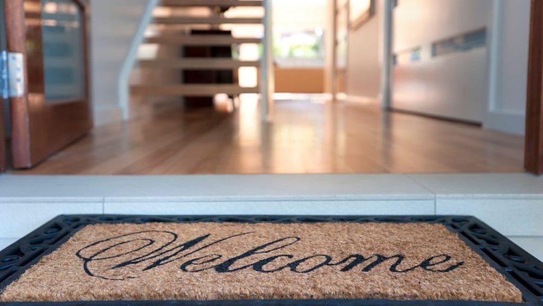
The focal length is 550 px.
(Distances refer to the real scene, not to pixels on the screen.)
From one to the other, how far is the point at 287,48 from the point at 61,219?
1301 centimetres

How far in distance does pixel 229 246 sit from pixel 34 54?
100cm

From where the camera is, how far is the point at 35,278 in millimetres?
893

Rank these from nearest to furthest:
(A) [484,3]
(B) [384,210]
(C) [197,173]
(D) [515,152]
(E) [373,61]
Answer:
(B) [384,210]
(C) [197,173]
(D) [515,152]
(A) [484,3]
(E) [373,61]

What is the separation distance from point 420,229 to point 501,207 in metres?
0.24

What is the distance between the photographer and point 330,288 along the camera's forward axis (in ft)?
2.78

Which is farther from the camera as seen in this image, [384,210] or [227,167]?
[227,167]

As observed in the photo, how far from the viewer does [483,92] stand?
3.23 meters

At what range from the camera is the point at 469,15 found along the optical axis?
3.37 meters

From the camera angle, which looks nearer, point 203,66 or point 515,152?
point 515,152

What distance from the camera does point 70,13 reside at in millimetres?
2279

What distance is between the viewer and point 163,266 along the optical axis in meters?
0.95

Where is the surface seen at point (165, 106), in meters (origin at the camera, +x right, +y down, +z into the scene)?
(-0.99, -0.44, 5.21)

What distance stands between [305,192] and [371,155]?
2.30 feet

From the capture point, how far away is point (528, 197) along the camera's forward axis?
126cm

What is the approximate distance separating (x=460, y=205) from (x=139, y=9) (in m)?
3.53

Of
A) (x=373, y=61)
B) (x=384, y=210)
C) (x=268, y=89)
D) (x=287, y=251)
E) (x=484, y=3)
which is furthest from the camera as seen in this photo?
(x=373, y=61)

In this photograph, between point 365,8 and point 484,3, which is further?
point 365,8

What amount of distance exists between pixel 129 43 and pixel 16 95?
8.40ft

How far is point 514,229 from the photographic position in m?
1.26

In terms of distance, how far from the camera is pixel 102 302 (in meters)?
0.81

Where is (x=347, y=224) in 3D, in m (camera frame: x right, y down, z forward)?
(0.16, 0.15, 1.19)

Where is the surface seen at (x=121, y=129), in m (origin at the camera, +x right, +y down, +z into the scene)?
(-0.83, -0.13, 3.05)
